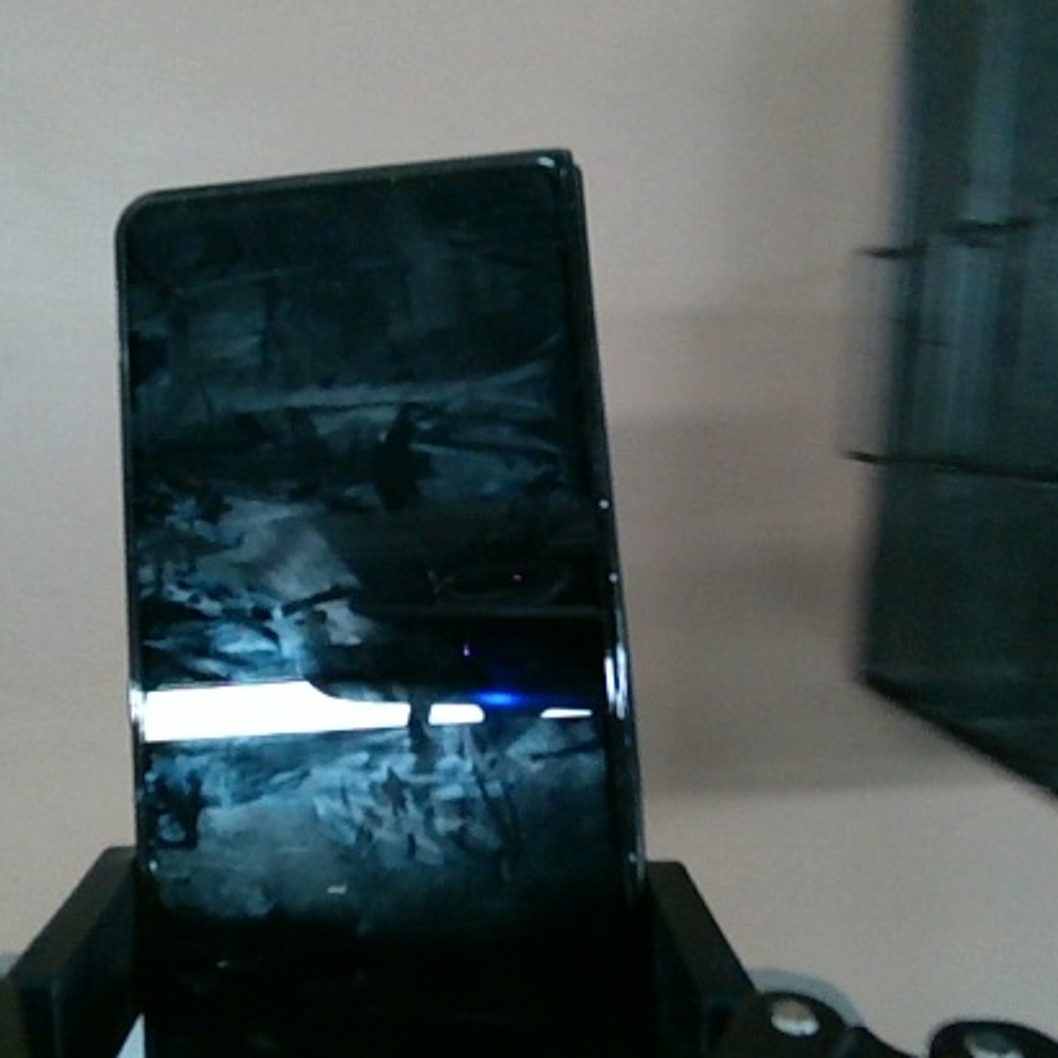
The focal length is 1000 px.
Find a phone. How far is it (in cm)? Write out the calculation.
Position in the image: (393, 811)
Opposite edges: (132, 662), (624, 638)
Apparent span = sqrt((624 - 132)^2 + (662 - 638)^2) = 493 px
Actual span ≈ 7.2 cm
Depth = focal length * actual span / apparent span = 1000 * 7.2 / 493 = 14.6 cm
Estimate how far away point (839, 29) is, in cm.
42.2
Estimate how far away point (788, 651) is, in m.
0.456
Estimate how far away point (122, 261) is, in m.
0.152
